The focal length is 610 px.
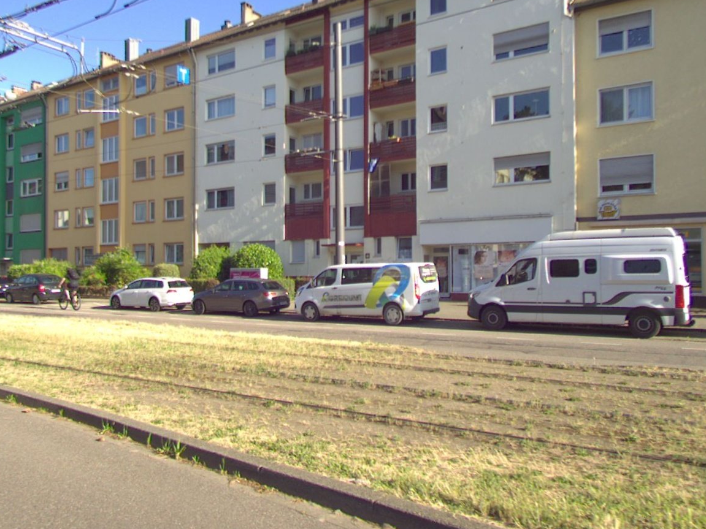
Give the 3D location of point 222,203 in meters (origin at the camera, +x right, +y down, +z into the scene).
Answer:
(-7.95, -3.59, 36.71)

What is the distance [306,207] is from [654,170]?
687 inches

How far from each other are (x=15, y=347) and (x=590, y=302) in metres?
14.1

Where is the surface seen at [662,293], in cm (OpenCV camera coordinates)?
(780, 72, 1629)

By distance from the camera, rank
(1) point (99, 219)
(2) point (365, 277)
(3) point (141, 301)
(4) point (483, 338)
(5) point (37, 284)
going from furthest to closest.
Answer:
(1) point (99, 219), (5) point (37, 284), (3) point (141, 301), (2) point (365, 277), (4) point (483, 338)

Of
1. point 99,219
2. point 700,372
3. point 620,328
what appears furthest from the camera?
point 99,219

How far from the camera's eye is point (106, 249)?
39.4 meters

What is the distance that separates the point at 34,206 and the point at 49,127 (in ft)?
20.5

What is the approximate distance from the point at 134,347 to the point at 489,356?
5472 mm

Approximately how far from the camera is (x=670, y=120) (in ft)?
82.6

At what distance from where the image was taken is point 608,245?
669 inches

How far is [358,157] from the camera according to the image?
1403 inches

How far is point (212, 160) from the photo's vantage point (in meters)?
37.2

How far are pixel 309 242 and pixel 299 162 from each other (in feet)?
14.5

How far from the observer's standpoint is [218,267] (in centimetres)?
3280

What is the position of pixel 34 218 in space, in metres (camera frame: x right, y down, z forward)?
(-25.72, -3.61, 47.22)

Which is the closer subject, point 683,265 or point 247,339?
point 247,339

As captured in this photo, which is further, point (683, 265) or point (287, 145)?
point (287, 145)

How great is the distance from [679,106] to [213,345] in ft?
73.8

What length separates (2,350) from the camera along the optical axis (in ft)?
29.5

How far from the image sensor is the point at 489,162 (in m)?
28.3

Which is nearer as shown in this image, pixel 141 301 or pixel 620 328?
pixel 620 328

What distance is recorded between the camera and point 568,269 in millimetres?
17458
